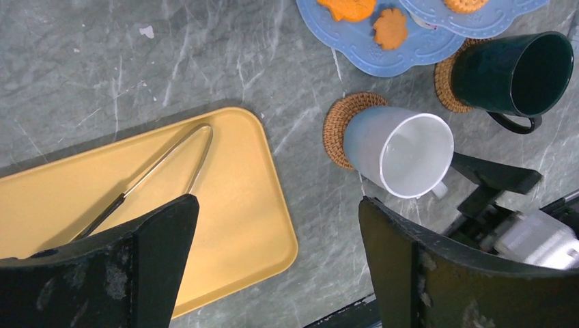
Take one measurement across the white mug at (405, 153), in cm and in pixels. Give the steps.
Actual size: about 11.5 cm
Edges: (343, 144), (450, 160)
Size in pixels = sqrt((450 - 343)^2 + (160 - 144)^2) = 108 px
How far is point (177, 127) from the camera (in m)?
0.304
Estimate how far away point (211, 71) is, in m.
0.301
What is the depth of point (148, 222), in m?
0.101
